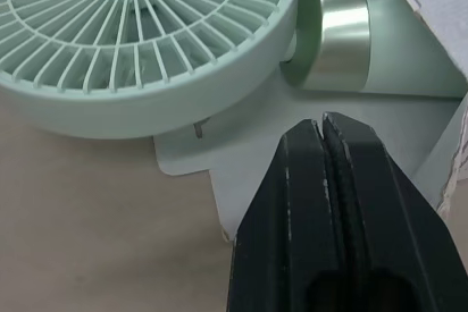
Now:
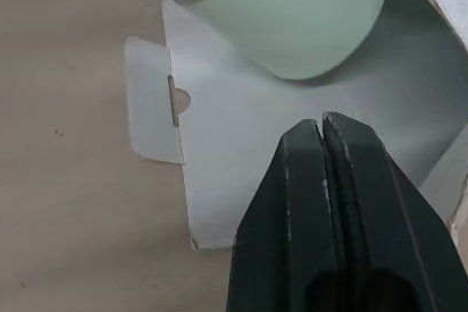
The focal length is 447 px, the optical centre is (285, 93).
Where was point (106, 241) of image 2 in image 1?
[147, 237]
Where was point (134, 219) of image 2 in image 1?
[170, 217]
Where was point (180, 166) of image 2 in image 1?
[206, 171]
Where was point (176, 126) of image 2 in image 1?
[199, 137]
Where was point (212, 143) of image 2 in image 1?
[232, 148]
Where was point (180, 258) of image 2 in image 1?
[213, 248]
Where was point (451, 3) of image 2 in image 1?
[434, 19]
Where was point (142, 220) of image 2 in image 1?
[177, 217]
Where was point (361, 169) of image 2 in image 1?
on the gripper
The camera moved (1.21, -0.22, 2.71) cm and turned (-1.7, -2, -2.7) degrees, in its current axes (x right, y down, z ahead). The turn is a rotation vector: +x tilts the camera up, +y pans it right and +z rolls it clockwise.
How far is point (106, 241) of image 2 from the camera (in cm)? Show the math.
In image 1: (147, 237)
Lens distortion: small
With the camera's turn undone = (147, 237) rotated by (1.7, 2, 2.7) degrees = (159, 215)
Shift in x = 159 − 106 = 53 px
Pixels from centre = 159 − 285 = -126 px
Depth = (focal length × move right − pixels from centre × move ahead) / shift = (447 × 1.21 − (-126) × 2.71) / 53 = (540.87 − (-341.46)) / 53 = 882.33 / 53 = 16.6 cm
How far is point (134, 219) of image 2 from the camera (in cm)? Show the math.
In image 1: (170, 217)
Lens distortion: small
With the camera's turn undone = (170, 217) rotated by (1.7, 2, 2.7) degrees = (182, 197)
Shift in x = 182 − 134 = 48 px
Pixels from centre = 182 − 285 = -103 px
Depth = (focal length × move right − pixels from centre × move ahead) / shift = (447 × 1.21 − (-103) × 2.71) / 48 = (540.87 − (-279.13)) / 48 = 820 / 48 = 17.1 cm
